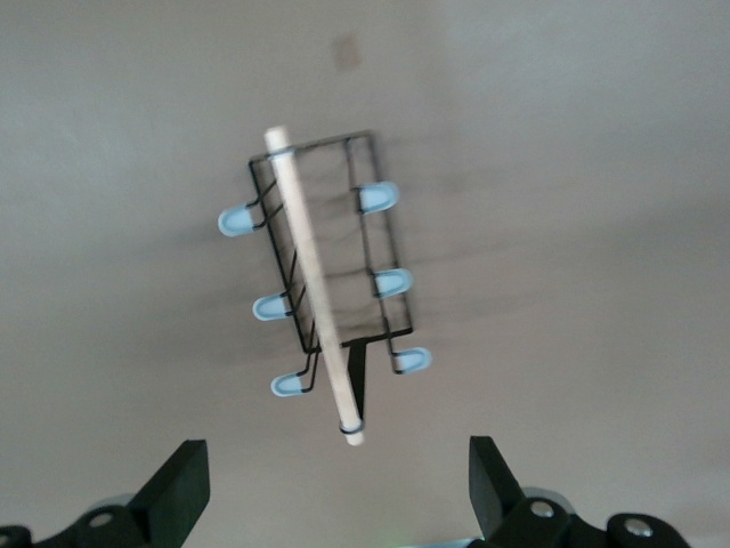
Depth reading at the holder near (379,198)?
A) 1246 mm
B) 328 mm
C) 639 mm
B)
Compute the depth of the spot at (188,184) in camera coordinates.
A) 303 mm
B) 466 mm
B)
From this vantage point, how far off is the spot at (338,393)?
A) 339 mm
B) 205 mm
A)
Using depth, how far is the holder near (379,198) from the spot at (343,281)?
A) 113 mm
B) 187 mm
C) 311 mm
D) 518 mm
B)
